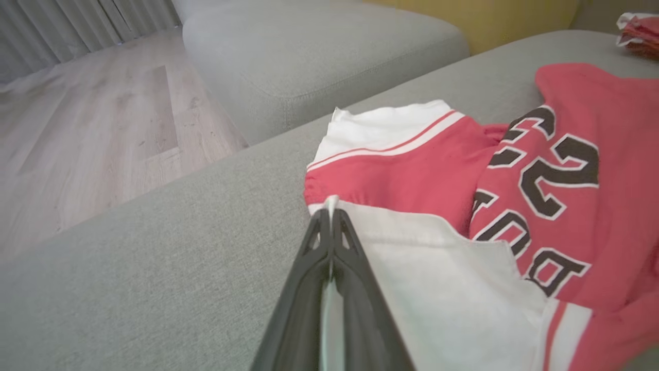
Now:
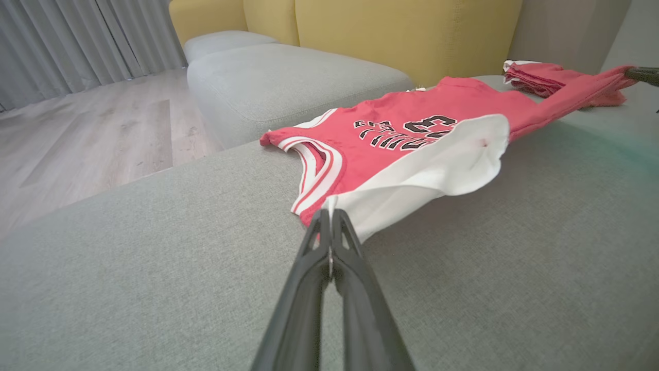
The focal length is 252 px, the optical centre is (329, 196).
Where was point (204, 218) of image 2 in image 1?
[257, 292]
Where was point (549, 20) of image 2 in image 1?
out of view
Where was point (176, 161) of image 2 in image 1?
[182, 140]
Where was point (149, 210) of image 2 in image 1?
[167, 267]
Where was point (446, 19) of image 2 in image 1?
out of view
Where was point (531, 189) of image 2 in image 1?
out of view
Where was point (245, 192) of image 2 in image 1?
hidden
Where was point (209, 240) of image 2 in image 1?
hidden
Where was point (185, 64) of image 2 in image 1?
[178, 22]
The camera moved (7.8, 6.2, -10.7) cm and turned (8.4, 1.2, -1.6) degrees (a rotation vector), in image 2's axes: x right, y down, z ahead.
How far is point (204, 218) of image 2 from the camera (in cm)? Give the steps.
Match in image 1: (257, 292)
Lens distortion: small
Corrected for the turn = (257, 292) rotated by (-8.4, -1.2, 1.6) degrees = (243, 336)
Disparity in y = 336 - 218 = 118 px
Pixels from centre = 336 - 196 = 140 px
Depth = (focal length * move down - pixels from centre * move ahead) / disparity = (252 * 6.2 - 140 * (-10.7)) / 118 = (1562.4 - (-1498)) / 118 = 3060.4 / 118 = 25.9 cm
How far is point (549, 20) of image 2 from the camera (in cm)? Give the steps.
Match in image 1: out of view, so can't triangulate
Depth by eye ~ 68.0 cm
